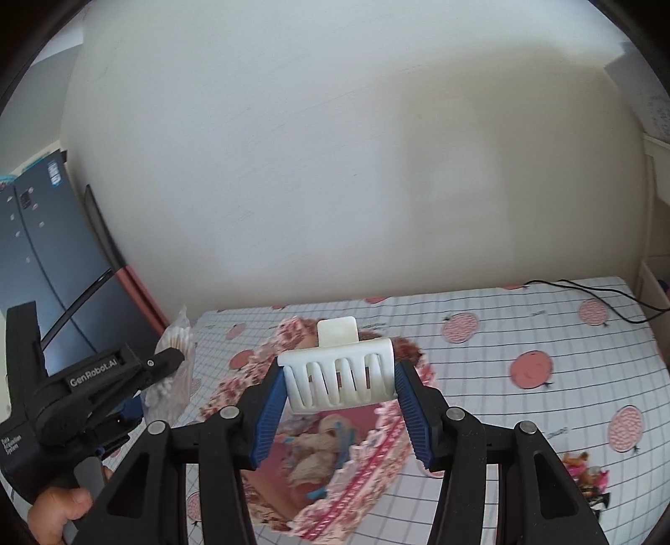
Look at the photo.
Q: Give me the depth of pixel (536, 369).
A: 0.273 meters.
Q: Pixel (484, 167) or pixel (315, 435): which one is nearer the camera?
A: Pixel (315, 435).
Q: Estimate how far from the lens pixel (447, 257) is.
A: 0.496 meters.
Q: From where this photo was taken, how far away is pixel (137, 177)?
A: 0.728 meters.
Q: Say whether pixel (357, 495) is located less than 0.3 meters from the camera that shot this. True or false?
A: True.
